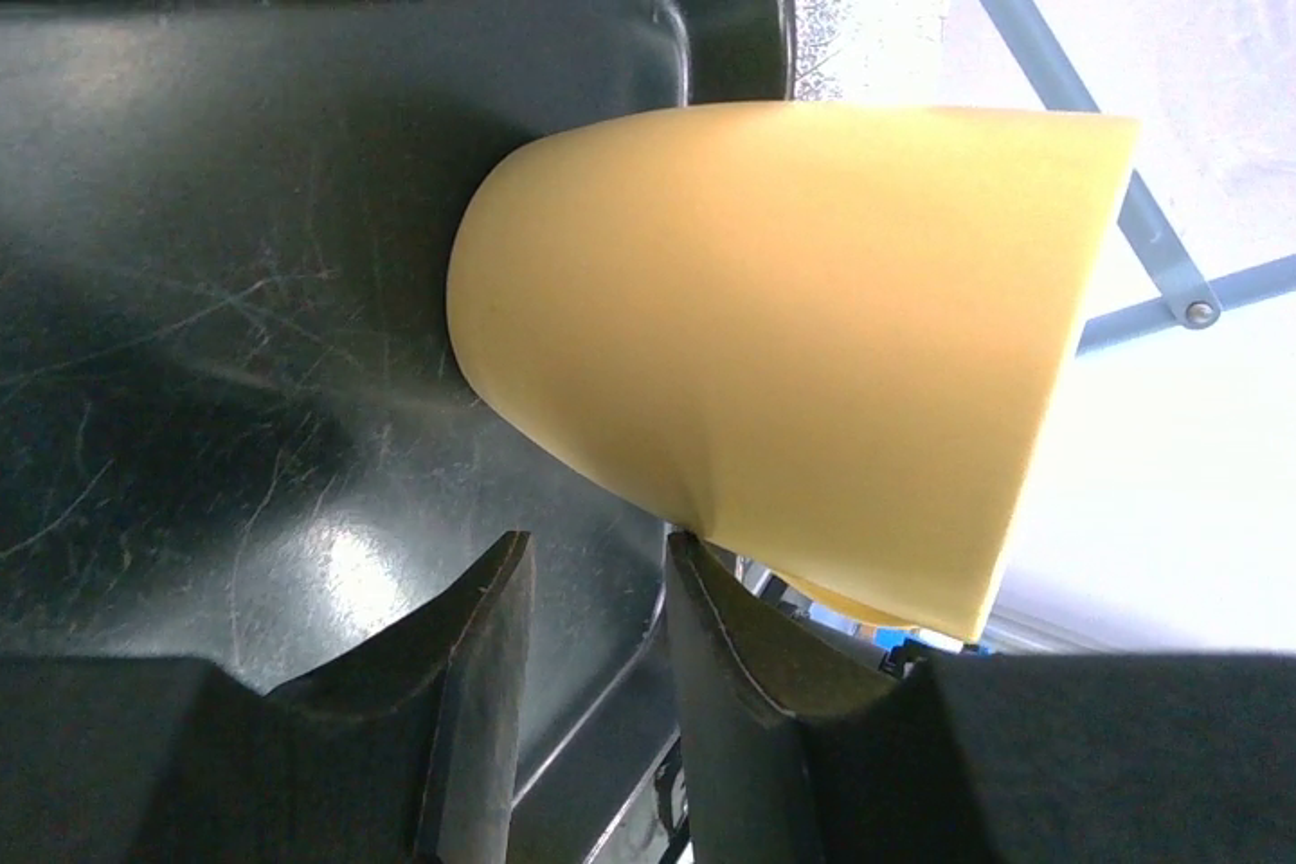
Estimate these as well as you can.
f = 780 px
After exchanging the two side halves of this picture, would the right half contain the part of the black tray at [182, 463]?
yes
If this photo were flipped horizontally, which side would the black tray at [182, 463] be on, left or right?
right
